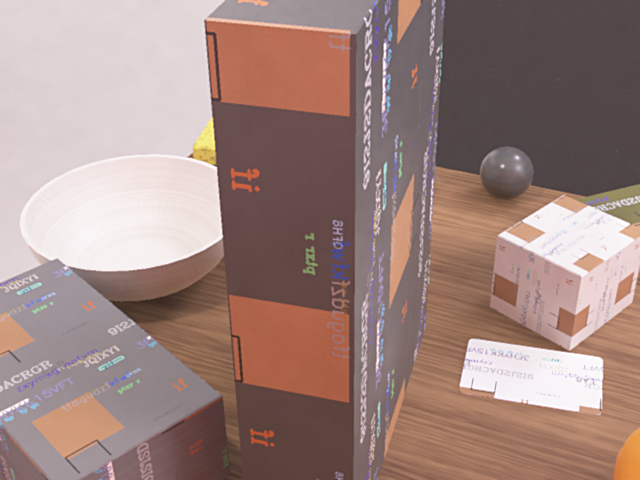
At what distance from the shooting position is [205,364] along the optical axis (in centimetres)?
62.5

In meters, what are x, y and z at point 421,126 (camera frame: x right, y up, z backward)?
(0.054, 0.060, -0.511)

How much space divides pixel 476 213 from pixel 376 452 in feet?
0.994

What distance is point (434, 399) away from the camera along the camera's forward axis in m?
0.595

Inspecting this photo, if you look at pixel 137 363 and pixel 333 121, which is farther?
pixel 137 363

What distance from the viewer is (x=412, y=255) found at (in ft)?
1.792

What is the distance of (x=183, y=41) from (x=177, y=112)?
563mm

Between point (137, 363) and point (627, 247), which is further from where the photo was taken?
point (627, 247)

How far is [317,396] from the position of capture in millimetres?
440

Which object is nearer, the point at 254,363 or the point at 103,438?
the point at 254,363

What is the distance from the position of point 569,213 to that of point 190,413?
0.305 m

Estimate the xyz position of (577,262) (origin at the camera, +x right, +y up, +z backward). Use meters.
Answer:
(0.163, -0.014, -0.610)

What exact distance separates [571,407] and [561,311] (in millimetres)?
66

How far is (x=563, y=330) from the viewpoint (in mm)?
627

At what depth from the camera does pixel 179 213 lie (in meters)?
0.750

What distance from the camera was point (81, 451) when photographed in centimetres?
47.8

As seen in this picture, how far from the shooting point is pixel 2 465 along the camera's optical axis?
529 millimetres

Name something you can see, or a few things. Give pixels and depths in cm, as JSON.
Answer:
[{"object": "box", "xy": [565, 270], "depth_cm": 60.5}, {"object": "card", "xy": [533, 376], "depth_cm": 61.0}]
